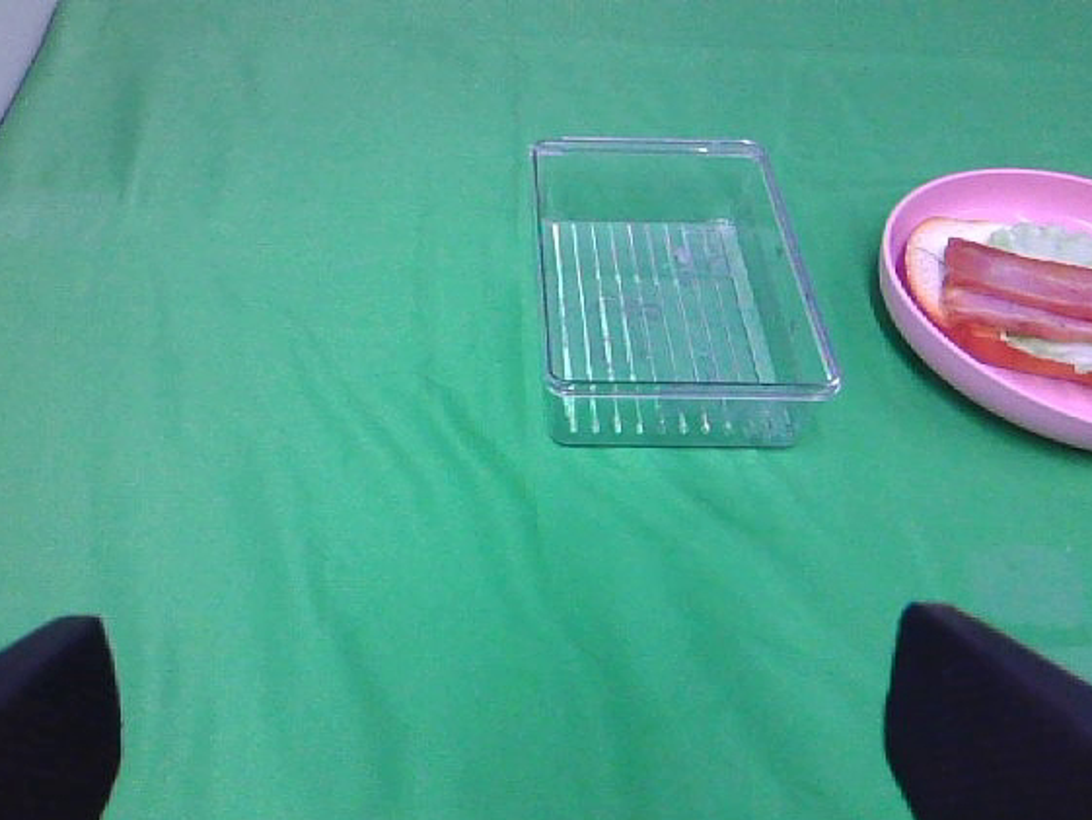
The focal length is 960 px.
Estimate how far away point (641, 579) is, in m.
0.421
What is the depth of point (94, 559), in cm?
41.5
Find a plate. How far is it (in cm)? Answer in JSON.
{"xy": [950, 357], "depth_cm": 48.2}
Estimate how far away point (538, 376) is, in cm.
49.5
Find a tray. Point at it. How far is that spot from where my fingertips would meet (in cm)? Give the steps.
Where the fingertips would meet: pixel (501, 677), depth ≈ 12.1 cm
Tray: pixel (682, 273), depth ≈ 55.3 cm
Forward = object depth - fingertip depth = 55.3 - 12.1 = 43.2 cm
Right of the fingertips ≈ 10.4 cm
Down from the fingertips ≈ -11.9 cm
Distance = √(forward² + right² + down²) = √(43.2² + 10.4² + (-11.9)²) = 46.0 cm
